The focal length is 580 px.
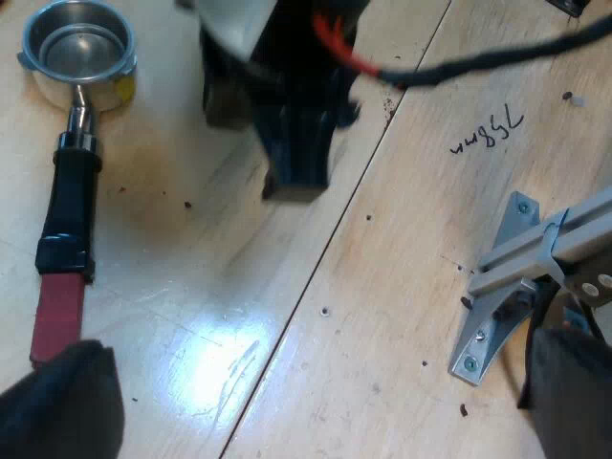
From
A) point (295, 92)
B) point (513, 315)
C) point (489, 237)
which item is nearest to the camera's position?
point (295, 92)

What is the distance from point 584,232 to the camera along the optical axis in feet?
0.921

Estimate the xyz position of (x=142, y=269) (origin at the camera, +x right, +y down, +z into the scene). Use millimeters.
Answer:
(-99, 14, 338)

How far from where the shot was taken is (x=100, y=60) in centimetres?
35.2

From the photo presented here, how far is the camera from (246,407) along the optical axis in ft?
1.076

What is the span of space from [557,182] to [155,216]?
11.17 inches

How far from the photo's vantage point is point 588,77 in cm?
46.2

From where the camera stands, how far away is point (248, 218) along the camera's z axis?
1.187 ft

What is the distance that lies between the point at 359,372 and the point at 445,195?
137mm

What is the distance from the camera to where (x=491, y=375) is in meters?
0.367

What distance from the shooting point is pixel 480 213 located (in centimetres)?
40.2

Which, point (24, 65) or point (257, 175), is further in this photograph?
point (257, 175)

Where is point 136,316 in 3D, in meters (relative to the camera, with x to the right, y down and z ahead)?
(-0.100, 0.041, 0.329)

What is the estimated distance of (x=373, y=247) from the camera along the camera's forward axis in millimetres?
376

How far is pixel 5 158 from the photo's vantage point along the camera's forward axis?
0.338m

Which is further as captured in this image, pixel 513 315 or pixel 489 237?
pixel 489 237

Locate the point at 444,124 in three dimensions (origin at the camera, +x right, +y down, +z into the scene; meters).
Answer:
(0.094, -0.086, 0.417)

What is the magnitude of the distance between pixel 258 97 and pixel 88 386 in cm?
14.5

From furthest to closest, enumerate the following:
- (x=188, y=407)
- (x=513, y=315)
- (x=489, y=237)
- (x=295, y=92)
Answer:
(x=489, y=237) > (x=513, y=315) > (x=188, y=407) > (x=295, y=92)

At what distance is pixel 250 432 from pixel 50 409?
0.247 meters

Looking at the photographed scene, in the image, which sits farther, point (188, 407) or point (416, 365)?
point (416, 365)

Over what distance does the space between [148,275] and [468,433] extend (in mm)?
213

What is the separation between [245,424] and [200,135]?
180 mm
